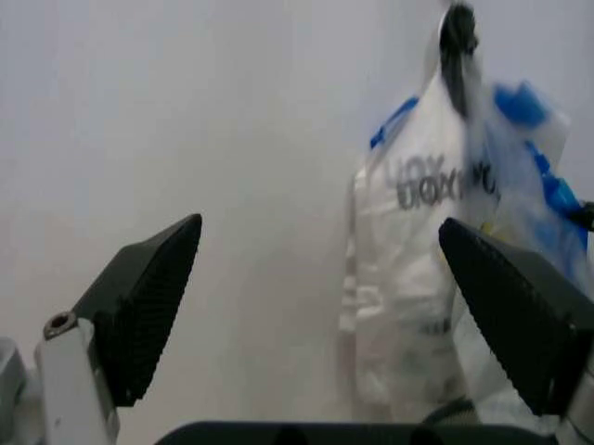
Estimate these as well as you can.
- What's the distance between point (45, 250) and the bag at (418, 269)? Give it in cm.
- 51 cm
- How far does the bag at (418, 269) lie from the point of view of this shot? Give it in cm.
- 41 cm
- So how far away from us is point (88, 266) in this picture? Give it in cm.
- 42 cm
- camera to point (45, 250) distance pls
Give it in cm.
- 41 cm
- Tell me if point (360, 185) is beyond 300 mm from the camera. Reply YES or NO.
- YES
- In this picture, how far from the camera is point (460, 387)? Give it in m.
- 0.42 m
